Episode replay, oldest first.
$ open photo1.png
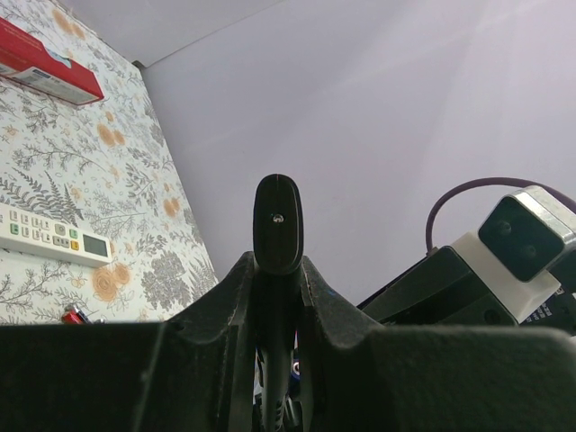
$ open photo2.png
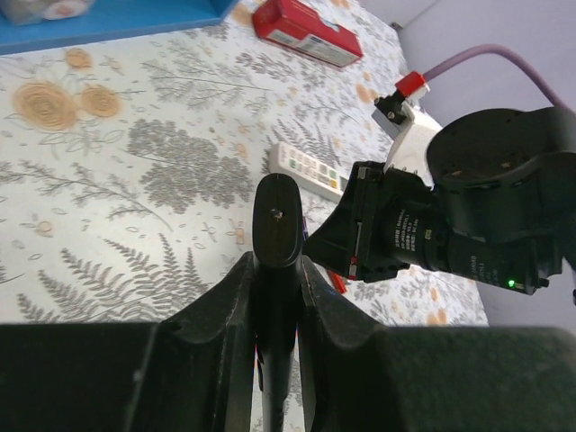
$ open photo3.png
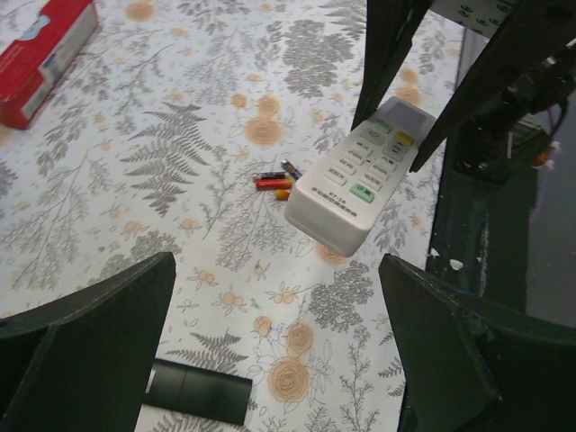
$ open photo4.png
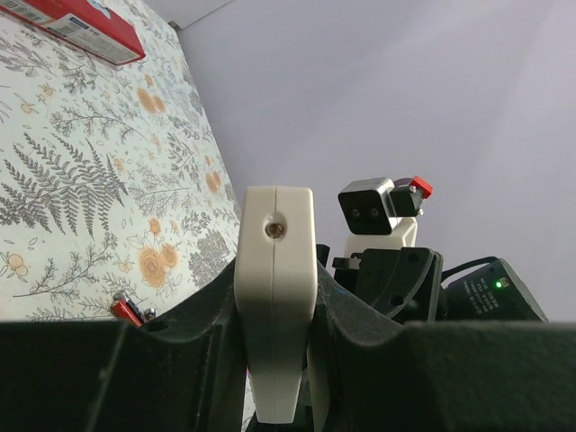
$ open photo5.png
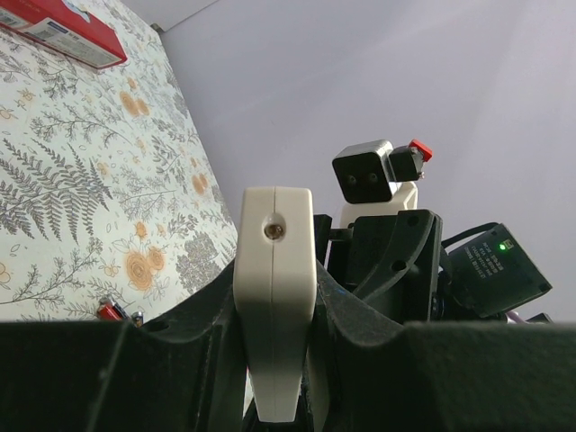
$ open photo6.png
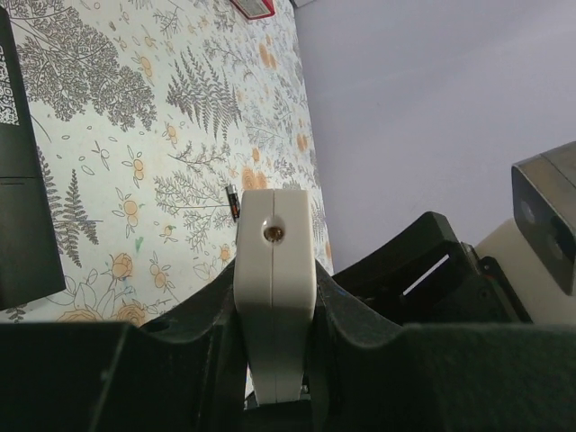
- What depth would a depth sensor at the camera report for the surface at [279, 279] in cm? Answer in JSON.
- {"answer_cm": 7.9}
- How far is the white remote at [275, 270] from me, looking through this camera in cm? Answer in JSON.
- {"answer_cm": 8.1}
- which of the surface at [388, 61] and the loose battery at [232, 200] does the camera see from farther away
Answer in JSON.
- {"answer": "surface at [388, 61]"}
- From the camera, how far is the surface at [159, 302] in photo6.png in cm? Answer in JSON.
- {"answer_cm": 27.2}
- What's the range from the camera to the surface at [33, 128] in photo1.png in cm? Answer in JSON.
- {"answer_cm": 41.7}
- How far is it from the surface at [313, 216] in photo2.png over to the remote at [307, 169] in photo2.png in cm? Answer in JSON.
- {"answer_cm": 5.7}
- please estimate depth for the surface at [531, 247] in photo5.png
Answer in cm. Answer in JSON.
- {"answer_cm": 69.1}
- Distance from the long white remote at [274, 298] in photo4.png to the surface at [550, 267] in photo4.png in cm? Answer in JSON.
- {"answer_cm": 79.9}
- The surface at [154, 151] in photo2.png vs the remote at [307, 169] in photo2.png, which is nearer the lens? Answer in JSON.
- {"answer": "surface at [154, 151] in photo2.png"}
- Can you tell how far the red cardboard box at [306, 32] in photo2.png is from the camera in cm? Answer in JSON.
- {"answer_cm": 46.8}
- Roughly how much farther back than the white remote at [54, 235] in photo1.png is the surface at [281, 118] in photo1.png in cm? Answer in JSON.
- {"answer_cm": 47.4}
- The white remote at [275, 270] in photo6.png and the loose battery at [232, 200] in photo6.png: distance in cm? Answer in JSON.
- {"answer_cm": 32.4}
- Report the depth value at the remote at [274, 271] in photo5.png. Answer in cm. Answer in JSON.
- {"answer_cm": 8.1}
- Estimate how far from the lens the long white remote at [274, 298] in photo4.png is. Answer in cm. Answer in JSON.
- {"answer_cm": 8.3}
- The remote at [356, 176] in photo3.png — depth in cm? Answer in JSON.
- {"answer_cm": 15.7}
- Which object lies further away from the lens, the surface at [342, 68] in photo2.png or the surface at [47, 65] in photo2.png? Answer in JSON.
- {"answer": "surface at [342, 68] in photo2.png"}
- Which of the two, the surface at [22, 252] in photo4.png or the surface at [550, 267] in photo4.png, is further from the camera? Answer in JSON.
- {"answer": "surface at [550, 267] in photo4.png"}
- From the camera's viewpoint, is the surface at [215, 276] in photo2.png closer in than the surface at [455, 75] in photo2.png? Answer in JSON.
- {"answer": true}
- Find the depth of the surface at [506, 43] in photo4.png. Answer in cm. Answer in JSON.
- {"answer_cm": 67.1}
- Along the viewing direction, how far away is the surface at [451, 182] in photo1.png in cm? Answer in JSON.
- {"answer_cm": 76.8}
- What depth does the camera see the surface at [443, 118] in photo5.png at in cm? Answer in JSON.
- {"answer_cm": 70.8}
